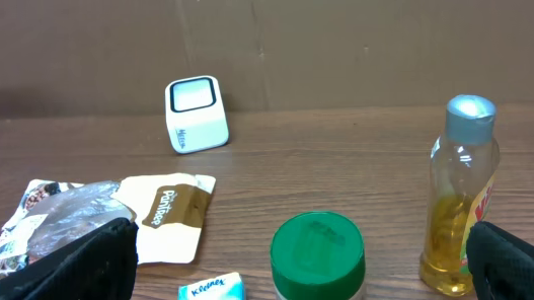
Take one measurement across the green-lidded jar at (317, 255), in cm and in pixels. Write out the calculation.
Actual span ≈ 6.2 cm
Endpoints: (271, 255), (364, 255)
Span in pixels = 364 - 271 = 93 px
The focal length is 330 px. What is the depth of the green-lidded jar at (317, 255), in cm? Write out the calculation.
Distance from the camera = focal length × actual span / span in pixels = 330 × 6.2 / 93 = 22.0 cm
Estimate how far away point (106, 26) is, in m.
0.633
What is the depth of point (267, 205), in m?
0.397
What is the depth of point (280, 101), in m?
0.646
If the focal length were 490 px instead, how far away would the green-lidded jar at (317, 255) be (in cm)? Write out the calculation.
Distance from the camera = focal length × actual span / span in pixels = 490 × 6.2 / 93 = 32.7 cm
